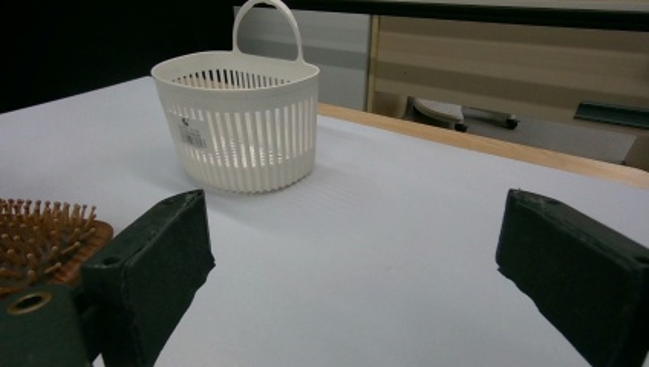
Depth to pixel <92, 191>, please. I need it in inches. 12.3 inches.
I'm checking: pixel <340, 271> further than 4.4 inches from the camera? Yes.
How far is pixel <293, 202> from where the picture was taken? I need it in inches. 11.7 inches.
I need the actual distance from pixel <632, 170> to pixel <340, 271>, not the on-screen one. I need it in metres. 0.394 metres.
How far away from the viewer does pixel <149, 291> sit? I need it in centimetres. 6.6 centimetres.
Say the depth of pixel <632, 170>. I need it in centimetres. 38.9 centimetres.
